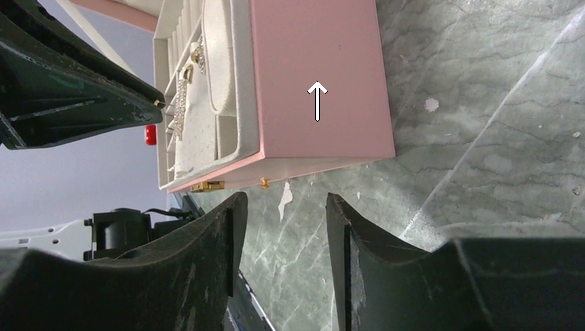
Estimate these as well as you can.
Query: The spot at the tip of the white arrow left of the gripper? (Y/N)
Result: N.
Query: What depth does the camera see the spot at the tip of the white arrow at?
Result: 0.135 m or so.
